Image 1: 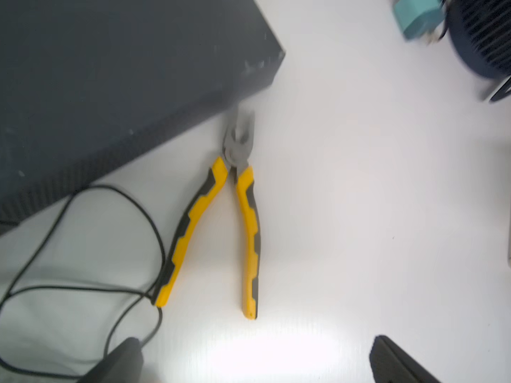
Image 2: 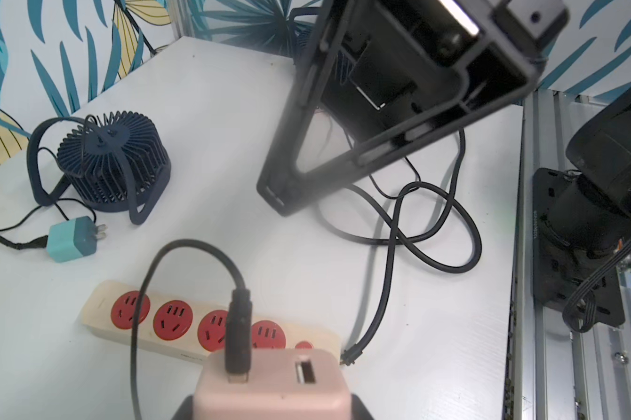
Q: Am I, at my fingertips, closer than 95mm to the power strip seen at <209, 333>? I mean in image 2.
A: No.
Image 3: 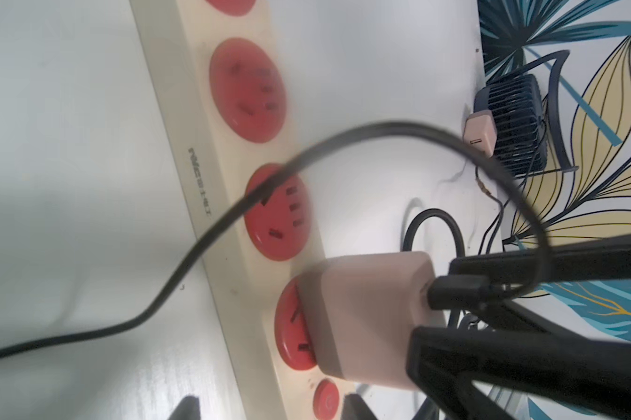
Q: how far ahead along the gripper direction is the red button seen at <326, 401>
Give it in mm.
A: 28mm.
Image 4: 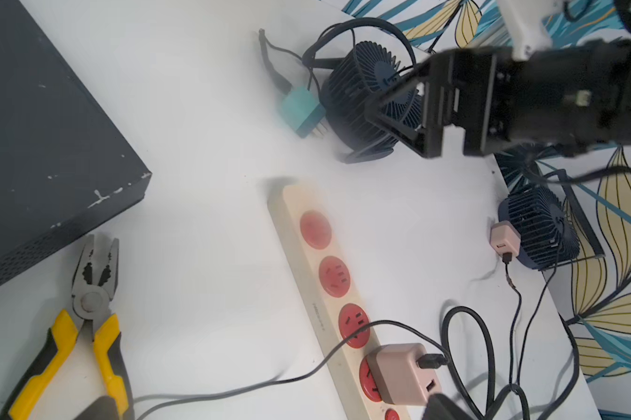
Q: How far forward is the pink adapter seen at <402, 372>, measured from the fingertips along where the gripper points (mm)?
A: 115mm.
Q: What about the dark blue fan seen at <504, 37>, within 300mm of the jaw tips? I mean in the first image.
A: No.
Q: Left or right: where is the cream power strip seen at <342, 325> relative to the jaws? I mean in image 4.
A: Right.
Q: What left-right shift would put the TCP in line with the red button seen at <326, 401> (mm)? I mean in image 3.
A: Right: 24mm.
